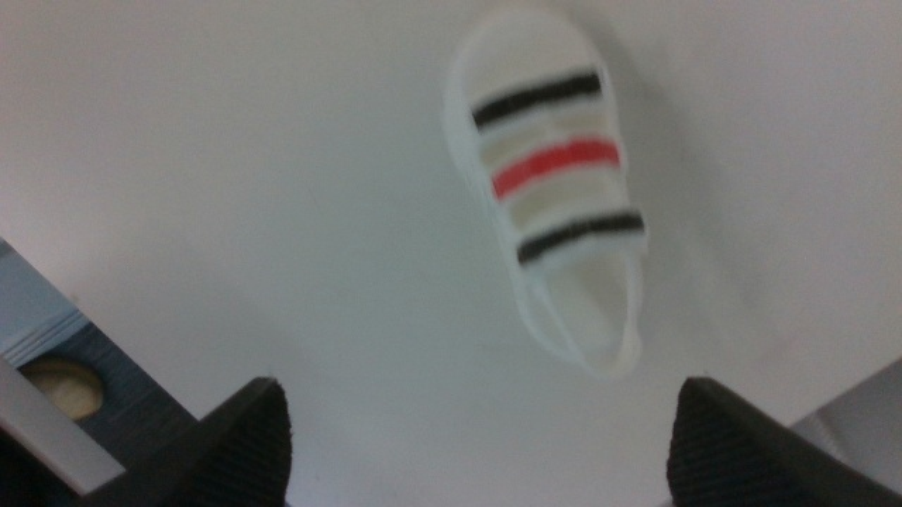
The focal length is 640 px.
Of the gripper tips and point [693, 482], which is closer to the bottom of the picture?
Point [693, 482]
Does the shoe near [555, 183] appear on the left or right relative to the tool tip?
Right
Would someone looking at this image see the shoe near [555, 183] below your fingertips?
No
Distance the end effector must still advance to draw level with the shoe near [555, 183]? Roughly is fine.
~9 cm
